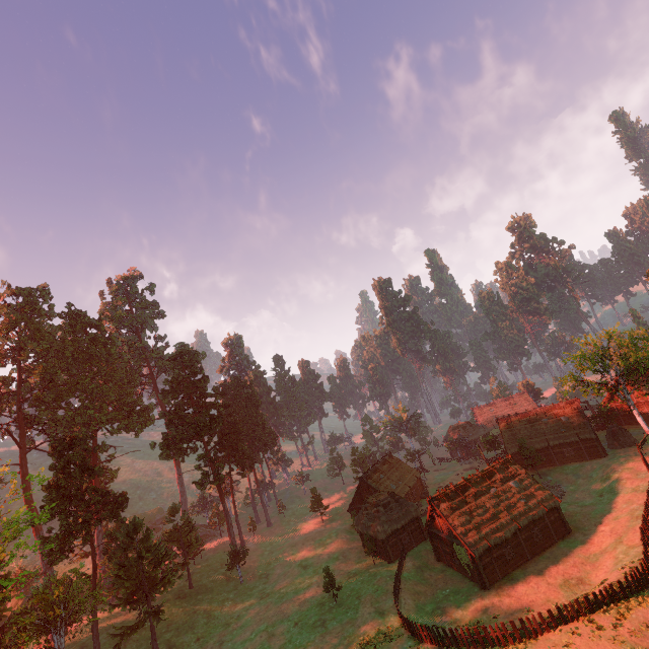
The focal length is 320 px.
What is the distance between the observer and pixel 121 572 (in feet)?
112

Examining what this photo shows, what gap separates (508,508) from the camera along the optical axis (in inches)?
1380

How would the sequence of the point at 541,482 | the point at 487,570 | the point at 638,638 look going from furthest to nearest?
the point at 541,482 > the point at 487,570 > the point at 638,638

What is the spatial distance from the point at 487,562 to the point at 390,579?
10.5 meters

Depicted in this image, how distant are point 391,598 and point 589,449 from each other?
121 feet

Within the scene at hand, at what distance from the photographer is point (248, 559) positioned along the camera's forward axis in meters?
51.8

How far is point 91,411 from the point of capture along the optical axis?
169 feet

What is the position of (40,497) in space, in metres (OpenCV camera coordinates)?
(-67.88, 41.26, 77.44)

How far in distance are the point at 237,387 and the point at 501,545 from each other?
173 feet

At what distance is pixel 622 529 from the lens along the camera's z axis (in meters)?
30.9

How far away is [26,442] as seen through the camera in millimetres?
54938

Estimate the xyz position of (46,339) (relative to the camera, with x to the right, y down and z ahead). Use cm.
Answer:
(-4654, 246, 5425)

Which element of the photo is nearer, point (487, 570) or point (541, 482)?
point (487, 570)

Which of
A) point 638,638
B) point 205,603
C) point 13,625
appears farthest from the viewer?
point 205,603

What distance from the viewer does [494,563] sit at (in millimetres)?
32031

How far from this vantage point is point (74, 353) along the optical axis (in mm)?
56750

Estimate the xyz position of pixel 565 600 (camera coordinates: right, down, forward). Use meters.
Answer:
(19.87, 22.79, 26.77)

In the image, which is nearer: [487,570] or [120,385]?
[487,570]

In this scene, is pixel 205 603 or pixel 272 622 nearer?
pixel 272 622

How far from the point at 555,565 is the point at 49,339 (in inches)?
2939

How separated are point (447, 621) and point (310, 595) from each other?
16.3m

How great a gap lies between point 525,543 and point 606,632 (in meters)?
15.1

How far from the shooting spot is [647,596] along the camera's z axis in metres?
21.1
